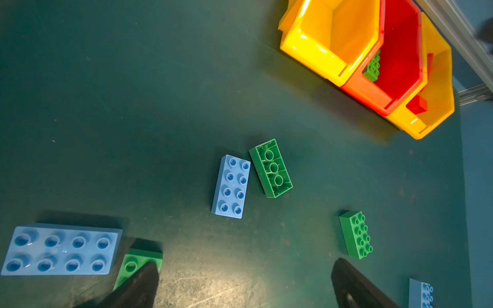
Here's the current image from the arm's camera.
Rebuilding this photo as paper cutout layers, should the green brick at 267,161 be placed in front of the blue brick at 48,249? No
Held up as a printed transparency and seen from its printed side, which side of the blue brick at 48,249 would the green brick at 267,161 be on, left or right? Right
Spin the picture half a turn in its own plane. Which side of the green brick at 267,161 is the blue brick at 48,249 on then, left or right? Right
If the image centre were the origin and the x-axis pointed right, would the yellow container at 329,30's x value be negative or positive? Positive
